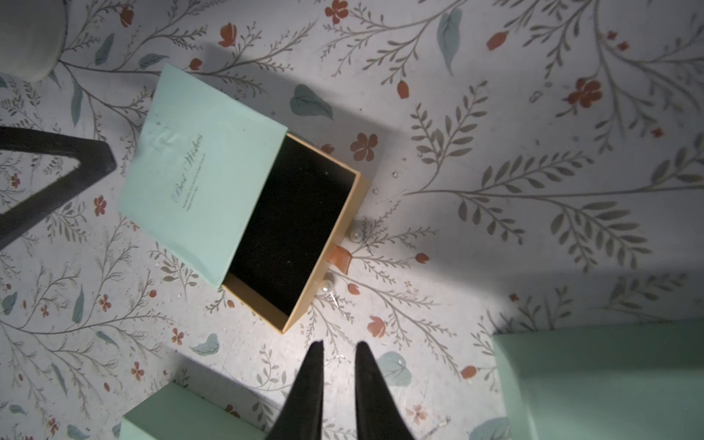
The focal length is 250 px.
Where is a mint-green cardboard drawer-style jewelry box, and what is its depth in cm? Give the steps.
Pixel: (245, 200)
Edge pixels: (192, 268), (273, 120)
Span in pixels = √((273 - 192)² + (268 - 120)²) = 169 px
Actual span ≈ 9.0 cm
Depth = focal length × actual span / span in pixels = 250 × 9.0 / 169 = 13.3 cm
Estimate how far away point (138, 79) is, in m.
0.201
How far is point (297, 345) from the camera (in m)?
0.162
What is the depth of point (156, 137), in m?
0.148
